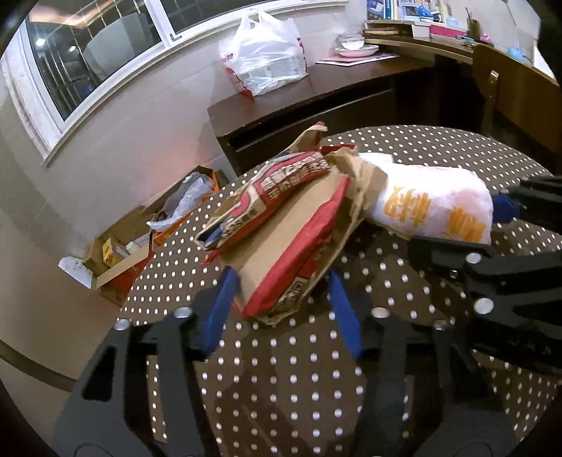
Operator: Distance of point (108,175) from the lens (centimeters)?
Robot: About 75.3 centimeters
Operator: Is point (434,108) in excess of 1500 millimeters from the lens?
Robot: No
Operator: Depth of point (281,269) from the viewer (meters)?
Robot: About 0.101 meters
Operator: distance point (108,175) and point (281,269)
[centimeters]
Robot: About 106.1 centimeters
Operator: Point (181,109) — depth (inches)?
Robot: About 28.8 inches
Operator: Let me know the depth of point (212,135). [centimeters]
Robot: About 86.3 centimeters
